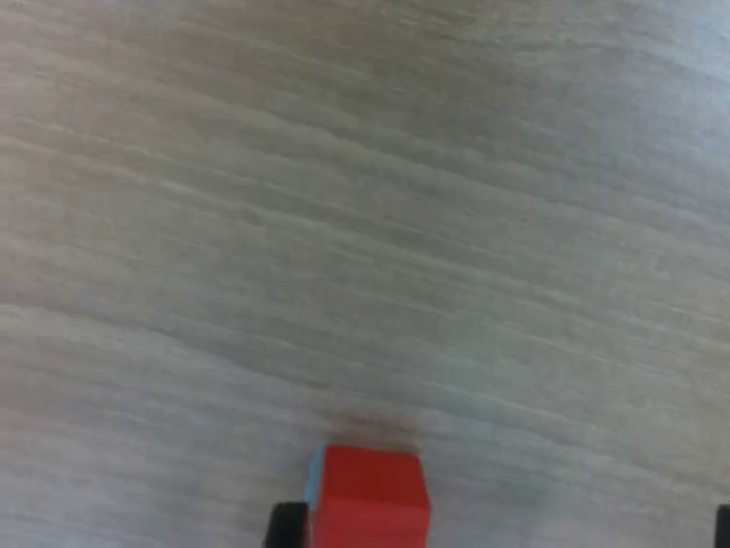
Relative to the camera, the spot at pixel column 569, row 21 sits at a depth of 159 millimeters.
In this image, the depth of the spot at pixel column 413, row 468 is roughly 177 millimeters.
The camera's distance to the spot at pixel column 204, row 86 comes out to 161 millimeters.
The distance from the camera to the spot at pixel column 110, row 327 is 174 millimeters.
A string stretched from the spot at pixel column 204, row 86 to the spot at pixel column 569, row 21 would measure 84 millimeters.
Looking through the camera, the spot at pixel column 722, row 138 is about 166 millimeters away.
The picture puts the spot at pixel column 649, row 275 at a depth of 174 millimeters.
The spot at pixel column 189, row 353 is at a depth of 176 millimeters.
